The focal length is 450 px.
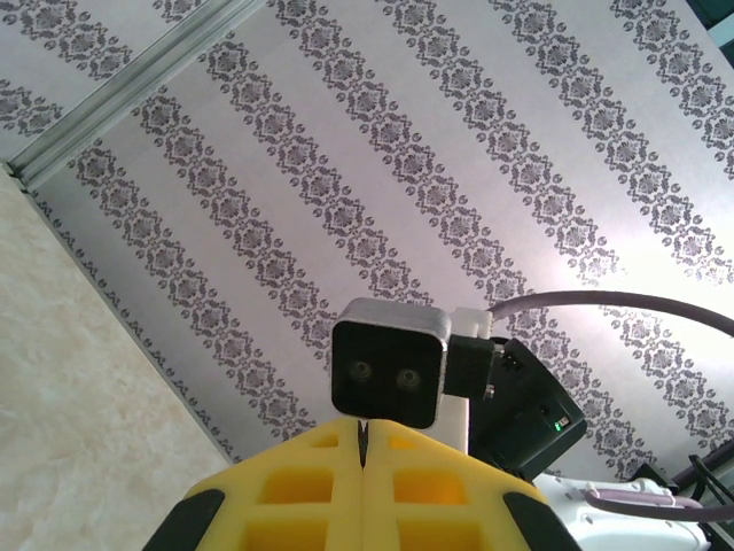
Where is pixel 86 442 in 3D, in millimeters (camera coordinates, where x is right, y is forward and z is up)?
(-271, 444, -162)

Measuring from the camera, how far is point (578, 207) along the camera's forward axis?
68.6cm

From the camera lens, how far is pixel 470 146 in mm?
685

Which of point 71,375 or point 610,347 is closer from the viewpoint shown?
point 71,375

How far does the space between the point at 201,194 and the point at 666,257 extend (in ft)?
2.388

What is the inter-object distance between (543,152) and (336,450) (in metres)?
0.704

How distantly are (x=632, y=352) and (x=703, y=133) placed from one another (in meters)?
0.347

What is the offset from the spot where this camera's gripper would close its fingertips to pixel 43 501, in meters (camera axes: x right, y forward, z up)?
(-0.263, 0.276, -0.149)

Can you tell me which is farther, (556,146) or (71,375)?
(556,146)

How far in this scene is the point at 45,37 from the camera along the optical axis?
0.539 metres

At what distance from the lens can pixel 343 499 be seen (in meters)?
0.063

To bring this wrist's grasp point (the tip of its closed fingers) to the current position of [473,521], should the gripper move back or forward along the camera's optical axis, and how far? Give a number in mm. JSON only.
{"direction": "back", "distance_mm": 35}

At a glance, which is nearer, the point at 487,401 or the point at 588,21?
the point at 487,401

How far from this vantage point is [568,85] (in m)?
0.673

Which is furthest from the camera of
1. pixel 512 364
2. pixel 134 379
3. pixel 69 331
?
pixel 134 379

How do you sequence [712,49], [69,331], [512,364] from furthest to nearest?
1. [712,49]
2. [69,331]
3. [512,364]

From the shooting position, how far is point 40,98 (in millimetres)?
613

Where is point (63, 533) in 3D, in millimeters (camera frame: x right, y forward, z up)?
(-243, 367, -209)

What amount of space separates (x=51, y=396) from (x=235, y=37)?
55.7 cm

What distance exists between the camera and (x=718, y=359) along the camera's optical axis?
27.42 inches

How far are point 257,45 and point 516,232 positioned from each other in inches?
19.29

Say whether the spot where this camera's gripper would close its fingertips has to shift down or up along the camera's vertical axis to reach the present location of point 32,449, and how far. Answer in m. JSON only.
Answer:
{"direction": "down", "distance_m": 0.115}

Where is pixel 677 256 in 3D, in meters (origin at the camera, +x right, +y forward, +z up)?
(0.489, 0.686, 0.035)

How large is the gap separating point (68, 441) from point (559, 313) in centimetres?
65.8

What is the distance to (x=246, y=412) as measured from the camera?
72.3cm

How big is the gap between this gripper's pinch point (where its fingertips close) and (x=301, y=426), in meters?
0.656

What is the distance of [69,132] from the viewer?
680mm
